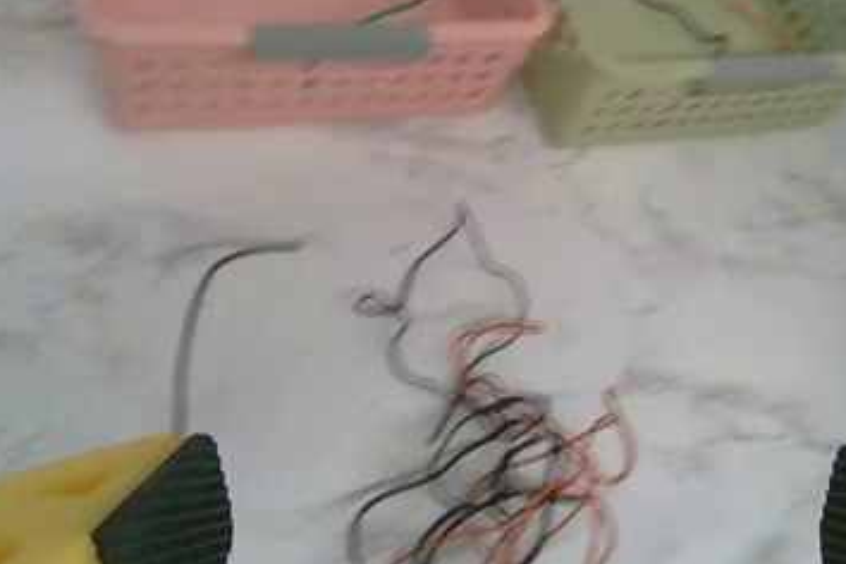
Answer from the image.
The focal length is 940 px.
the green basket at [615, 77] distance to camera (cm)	44
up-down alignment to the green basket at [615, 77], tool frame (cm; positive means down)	9
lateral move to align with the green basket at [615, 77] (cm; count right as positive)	4
